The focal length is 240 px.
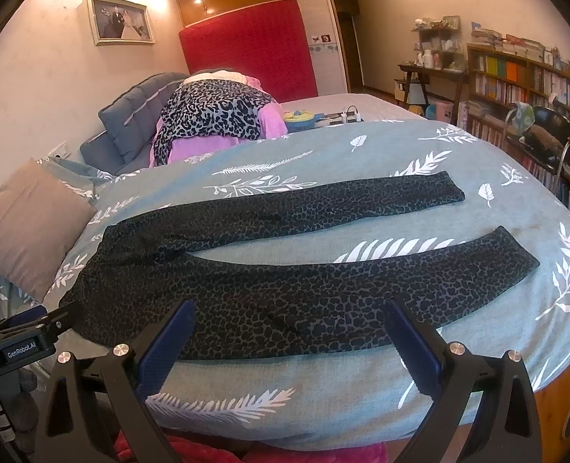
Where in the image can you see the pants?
[274,290]

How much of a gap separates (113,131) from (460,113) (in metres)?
3.13

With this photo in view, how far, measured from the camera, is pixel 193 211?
21.24 inches

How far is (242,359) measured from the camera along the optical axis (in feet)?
0.78

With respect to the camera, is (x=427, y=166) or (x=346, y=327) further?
(x=427, y=166)

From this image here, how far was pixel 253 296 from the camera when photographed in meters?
0.32

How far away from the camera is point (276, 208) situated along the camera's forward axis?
49.5 cm

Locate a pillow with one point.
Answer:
[30,221]

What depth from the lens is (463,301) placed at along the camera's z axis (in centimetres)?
22.4

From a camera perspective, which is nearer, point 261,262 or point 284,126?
point 261,262

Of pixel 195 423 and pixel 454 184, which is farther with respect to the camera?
pixel 454 184

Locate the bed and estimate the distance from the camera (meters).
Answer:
(328,389), 0.200 meters

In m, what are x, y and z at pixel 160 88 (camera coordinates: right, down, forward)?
(-1.095, -1.262, 1.572)

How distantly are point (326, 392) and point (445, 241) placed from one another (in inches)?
11.79

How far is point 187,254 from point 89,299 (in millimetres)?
247

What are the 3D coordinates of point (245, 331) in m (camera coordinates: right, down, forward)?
(-0.049, 0.124, 0.270)

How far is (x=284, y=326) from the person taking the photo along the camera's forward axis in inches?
10.44

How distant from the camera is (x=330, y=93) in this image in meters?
3.34

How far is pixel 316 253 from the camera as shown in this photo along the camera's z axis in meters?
0.38

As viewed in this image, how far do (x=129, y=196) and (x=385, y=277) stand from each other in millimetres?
825
